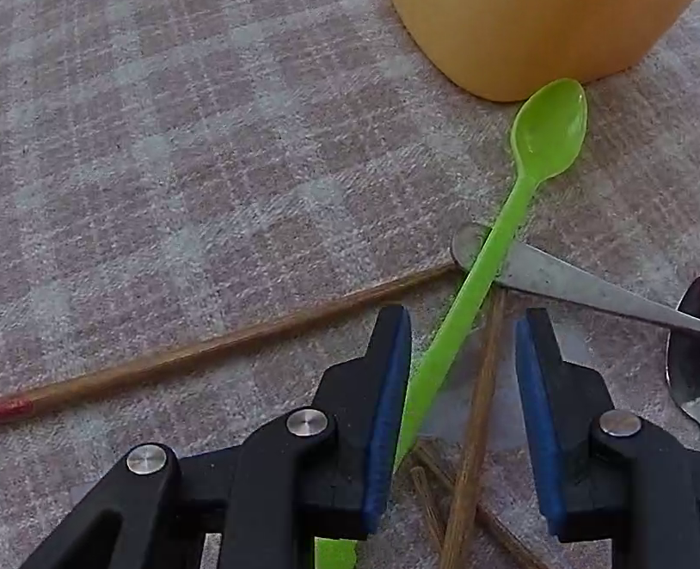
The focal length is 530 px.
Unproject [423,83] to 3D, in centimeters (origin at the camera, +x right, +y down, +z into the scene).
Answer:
(2.7, -7.6, 18.9)

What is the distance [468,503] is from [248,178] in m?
0.119

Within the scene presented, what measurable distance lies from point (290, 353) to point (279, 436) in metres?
0.071

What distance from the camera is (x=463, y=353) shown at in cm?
15.5

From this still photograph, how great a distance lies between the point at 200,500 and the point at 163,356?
0.077 m

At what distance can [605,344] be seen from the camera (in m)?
0.159

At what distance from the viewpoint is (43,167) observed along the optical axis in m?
0.164

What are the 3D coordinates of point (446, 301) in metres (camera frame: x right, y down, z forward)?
(0.029, 0.005, 0.161)

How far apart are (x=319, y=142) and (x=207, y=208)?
0.146 ft

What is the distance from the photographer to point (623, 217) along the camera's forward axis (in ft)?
0.578

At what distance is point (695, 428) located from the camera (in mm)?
149

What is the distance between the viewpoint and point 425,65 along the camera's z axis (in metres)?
0.192

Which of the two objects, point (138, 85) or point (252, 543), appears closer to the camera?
point (252, 543)

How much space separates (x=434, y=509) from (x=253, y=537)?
0.288 feet

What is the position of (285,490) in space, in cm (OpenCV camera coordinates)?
(-1.0, 2.9, 7.1)

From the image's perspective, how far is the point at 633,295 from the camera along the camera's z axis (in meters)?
0.160

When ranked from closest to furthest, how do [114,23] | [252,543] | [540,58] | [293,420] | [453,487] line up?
1. [252,543]
2. [293,420]
3. [453,487]
4. [540,58]
5. [114,23]

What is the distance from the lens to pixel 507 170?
0.586ft

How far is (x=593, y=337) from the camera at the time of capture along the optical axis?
15.9 cm

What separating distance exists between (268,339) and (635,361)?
11.7 cm

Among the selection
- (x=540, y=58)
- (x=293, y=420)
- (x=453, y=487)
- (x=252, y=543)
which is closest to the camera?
(x=252, y=543)

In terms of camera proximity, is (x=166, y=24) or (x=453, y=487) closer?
(x=453, y=487)

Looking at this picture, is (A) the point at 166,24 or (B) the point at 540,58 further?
(A) the point at 166,24
